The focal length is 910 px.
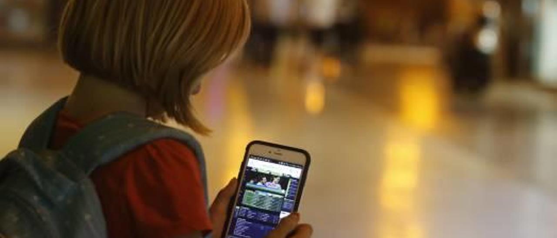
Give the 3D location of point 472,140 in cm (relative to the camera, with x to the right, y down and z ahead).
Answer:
(137, 16, 643)

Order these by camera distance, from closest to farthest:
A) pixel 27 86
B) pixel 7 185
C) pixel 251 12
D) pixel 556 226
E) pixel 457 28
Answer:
pixel 7 185, pixel 251 12, pixel 556 226, pixel 27 86, pixel 457 28

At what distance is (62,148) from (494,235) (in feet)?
8.48

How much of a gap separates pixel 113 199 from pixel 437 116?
23.7ft

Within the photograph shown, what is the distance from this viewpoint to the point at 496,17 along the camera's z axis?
48.0 feet

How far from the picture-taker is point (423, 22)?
87.7 feet

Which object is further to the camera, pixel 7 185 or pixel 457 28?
pixel 457 28

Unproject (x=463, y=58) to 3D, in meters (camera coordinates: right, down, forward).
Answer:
(2.23, -0.73, 10.98)

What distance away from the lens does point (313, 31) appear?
50.6 feet

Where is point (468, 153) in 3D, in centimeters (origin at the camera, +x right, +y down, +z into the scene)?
(119, 22, 568)

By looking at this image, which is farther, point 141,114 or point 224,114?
point 224,114

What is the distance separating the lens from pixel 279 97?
8.64 metres

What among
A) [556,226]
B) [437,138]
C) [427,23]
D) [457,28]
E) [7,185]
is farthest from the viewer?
[427,23]

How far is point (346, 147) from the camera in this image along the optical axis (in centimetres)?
553

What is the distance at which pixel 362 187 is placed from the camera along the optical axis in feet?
13.9

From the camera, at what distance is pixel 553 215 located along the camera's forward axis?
386 cm

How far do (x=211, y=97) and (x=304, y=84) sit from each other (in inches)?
105

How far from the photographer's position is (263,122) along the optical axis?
6336 millimetres

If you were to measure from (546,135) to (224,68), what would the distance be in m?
6.30

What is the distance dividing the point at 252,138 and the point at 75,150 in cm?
437

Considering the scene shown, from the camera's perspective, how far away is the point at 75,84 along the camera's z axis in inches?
49.4

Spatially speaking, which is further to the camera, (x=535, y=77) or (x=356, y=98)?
(x=535, y=77)

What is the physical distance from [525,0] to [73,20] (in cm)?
1395
